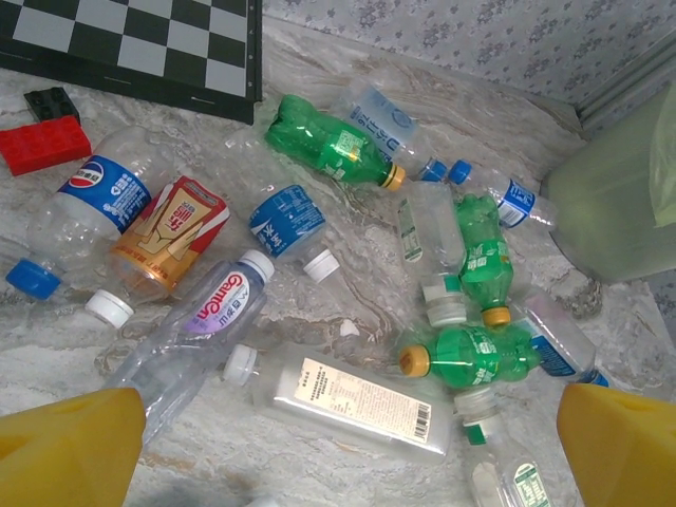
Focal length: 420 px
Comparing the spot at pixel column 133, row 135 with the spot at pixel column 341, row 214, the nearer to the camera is the spot at pixel column 133, row 135.
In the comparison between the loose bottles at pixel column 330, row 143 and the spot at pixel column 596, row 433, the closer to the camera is the spot at pixel column 596, row 433.
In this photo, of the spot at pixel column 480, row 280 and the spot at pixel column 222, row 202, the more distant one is the spot at pixel column 480, row 280.
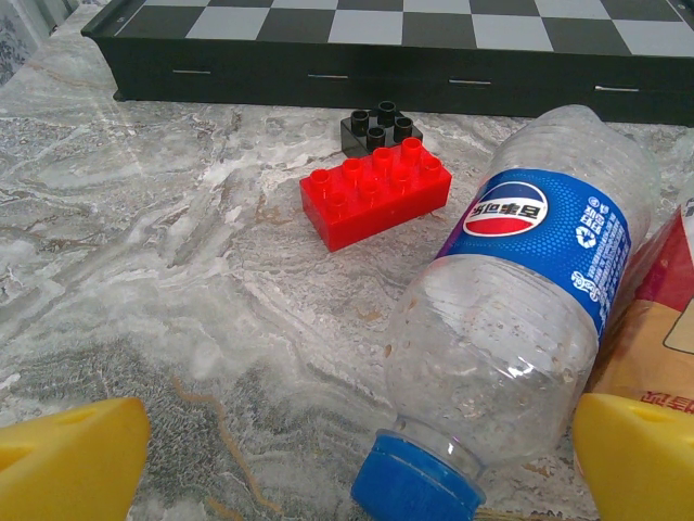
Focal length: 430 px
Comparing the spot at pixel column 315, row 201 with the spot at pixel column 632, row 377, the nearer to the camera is the spot at pixel column 632, row 377.
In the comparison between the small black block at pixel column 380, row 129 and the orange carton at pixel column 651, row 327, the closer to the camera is the orange carton.
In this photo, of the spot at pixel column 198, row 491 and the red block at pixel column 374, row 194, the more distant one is the red block at pixel column 374, row 194.
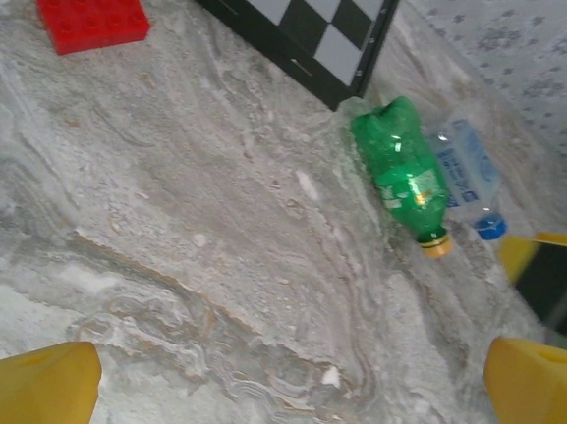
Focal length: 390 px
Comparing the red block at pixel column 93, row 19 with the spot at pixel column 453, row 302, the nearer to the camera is the red block at pixel column 93, row 19.
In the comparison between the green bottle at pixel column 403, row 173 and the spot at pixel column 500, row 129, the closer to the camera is the green bottle at pixel column 403, row 173.
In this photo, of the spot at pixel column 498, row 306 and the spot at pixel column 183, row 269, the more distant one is the spot at pixel column 498, row 306.
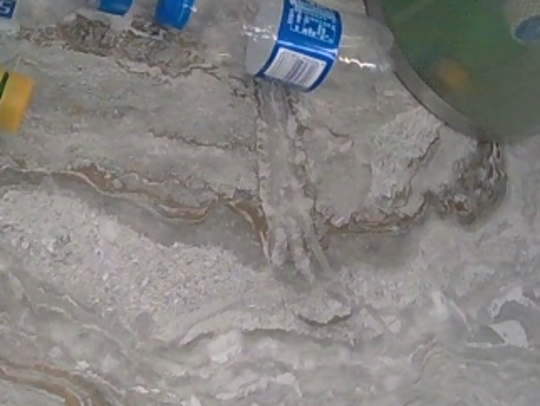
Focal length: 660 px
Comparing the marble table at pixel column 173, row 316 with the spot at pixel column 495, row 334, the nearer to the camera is the marble table at pixel column 173, row 316.
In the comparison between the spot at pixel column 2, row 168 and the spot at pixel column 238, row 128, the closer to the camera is the spot at pixel column 2, row 168.
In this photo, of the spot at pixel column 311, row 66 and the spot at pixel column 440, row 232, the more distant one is the spot at pixel column 440, row 232.
